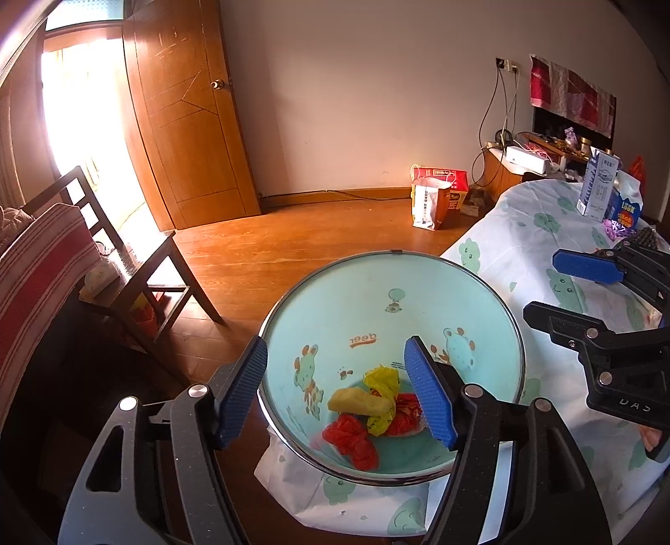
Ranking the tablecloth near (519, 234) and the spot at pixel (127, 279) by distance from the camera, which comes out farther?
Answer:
spot at pixel (127, 279)
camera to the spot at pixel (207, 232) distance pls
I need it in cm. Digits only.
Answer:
169.0
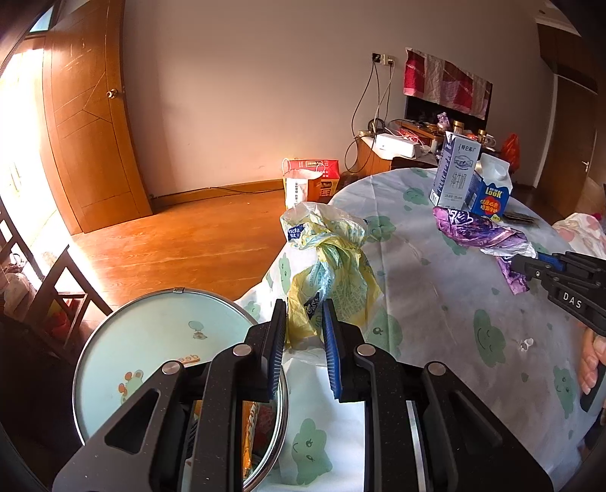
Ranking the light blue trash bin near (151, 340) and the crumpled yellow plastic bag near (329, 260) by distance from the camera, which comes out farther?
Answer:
light blue trash bin
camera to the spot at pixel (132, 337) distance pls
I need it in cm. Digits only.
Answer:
20.5
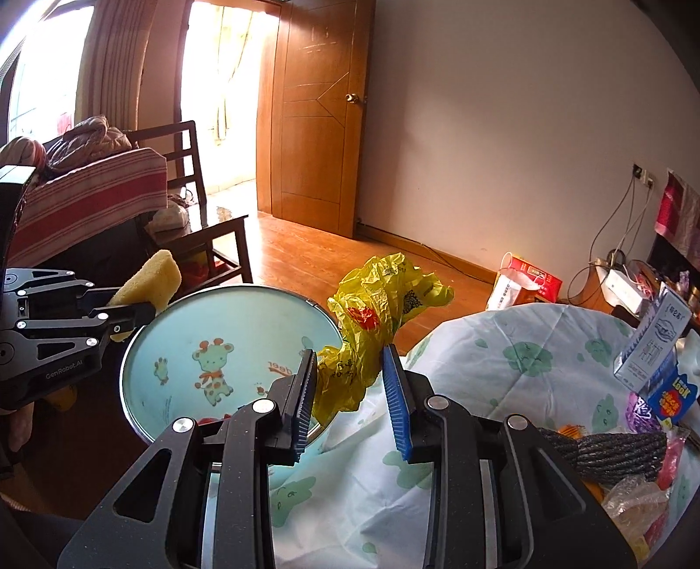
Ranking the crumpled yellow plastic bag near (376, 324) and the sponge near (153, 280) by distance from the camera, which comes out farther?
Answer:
sponge
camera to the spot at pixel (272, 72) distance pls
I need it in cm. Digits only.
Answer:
153.0
